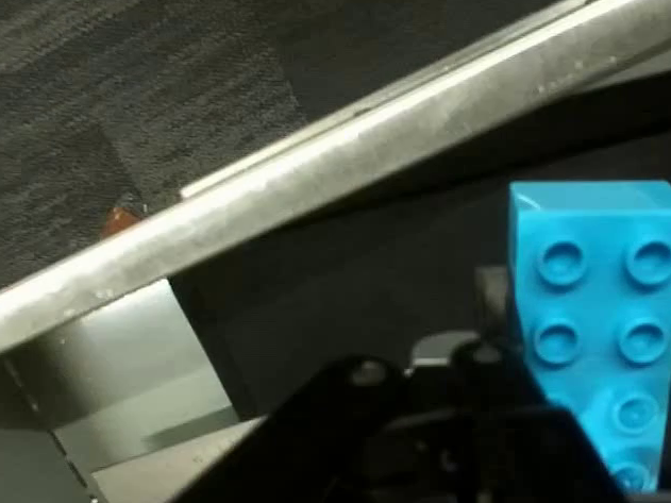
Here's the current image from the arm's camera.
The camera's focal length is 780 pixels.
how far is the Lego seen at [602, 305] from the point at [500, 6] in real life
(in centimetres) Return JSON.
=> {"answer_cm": 109}
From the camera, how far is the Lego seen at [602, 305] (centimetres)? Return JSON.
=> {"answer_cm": 14}
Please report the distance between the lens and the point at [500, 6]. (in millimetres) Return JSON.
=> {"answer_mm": 1147}
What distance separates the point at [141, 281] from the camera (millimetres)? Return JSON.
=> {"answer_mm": 245}
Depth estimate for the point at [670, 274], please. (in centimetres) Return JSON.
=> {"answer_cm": 14}
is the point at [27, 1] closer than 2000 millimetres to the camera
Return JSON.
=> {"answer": true}
